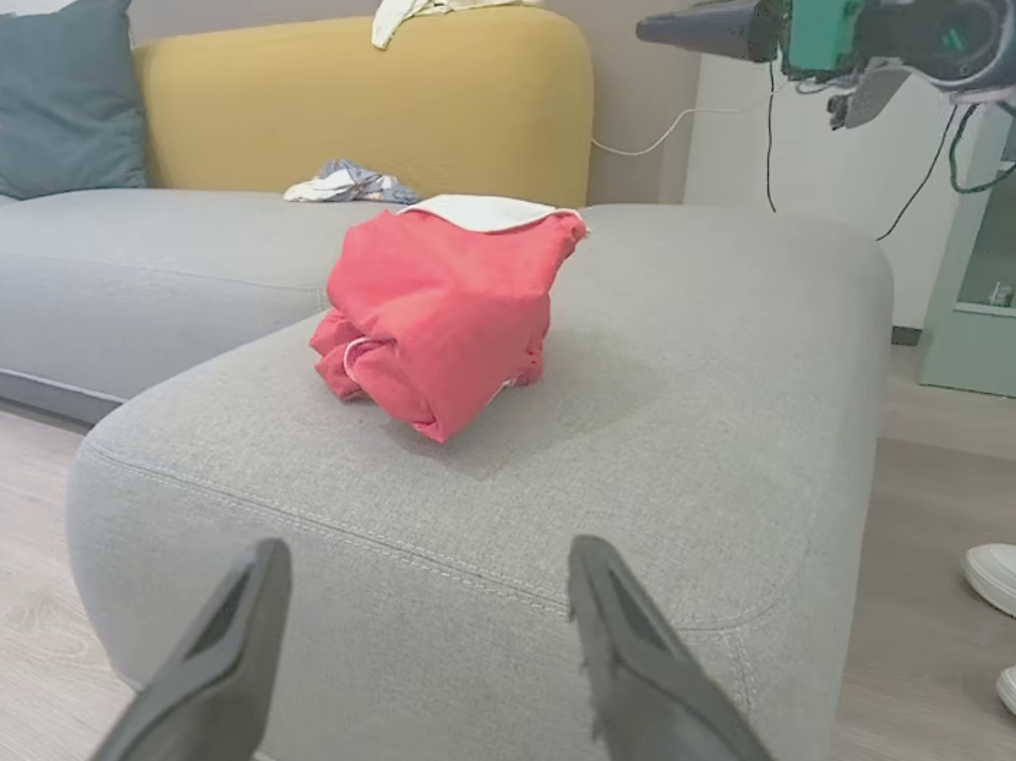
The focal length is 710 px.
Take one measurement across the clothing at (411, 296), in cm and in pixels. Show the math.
Actual span ≈ 14.5 cm
Endpoints: (332, 271), (543, 338)
Span in the image = sqrt((543 - 332)^2 + (338 - 271)^2) = 221 px
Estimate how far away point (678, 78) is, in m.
1.41
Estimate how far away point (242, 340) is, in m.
1.00
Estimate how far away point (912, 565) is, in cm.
92.0
